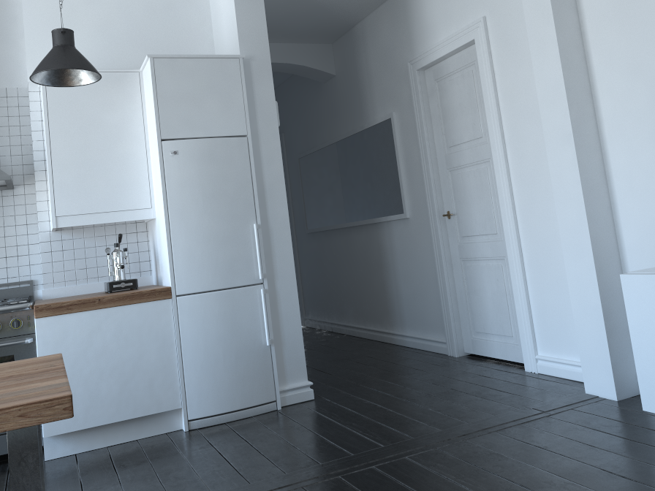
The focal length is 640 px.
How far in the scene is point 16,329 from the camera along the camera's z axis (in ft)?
12.7

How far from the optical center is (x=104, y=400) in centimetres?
389

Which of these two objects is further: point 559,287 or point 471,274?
point 471,274

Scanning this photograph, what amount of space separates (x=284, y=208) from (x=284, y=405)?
51.3 inches

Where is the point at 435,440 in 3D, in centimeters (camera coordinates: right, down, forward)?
(53, 96, 334)

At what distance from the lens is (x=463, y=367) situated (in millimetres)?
4898

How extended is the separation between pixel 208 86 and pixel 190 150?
463 millimetres

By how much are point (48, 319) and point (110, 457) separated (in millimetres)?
848

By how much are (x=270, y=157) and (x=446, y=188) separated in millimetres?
1577

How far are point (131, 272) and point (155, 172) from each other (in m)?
0.83

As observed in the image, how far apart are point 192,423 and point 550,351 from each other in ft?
7.63

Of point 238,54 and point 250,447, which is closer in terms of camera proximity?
point 250,447

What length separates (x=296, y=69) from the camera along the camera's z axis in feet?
21.8

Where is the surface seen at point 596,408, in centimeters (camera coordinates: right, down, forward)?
(142, 85, 355)

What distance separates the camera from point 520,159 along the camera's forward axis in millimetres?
4311

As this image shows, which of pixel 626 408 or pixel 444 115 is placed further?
pixel 444 115

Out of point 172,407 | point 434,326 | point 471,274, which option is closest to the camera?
point 172,407

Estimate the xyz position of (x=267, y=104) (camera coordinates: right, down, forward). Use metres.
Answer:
(-0.42, -0.99, 4.43)

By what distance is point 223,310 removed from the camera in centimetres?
417

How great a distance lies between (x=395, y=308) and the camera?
614 cm

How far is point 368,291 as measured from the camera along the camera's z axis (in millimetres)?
6597

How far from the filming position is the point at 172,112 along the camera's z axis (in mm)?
4095

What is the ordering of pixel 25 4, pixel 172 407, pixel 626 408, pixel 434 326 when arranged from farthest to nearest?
pixel 434 326 → pixel 25 4 → pixel 172 407 → pixel 626 408
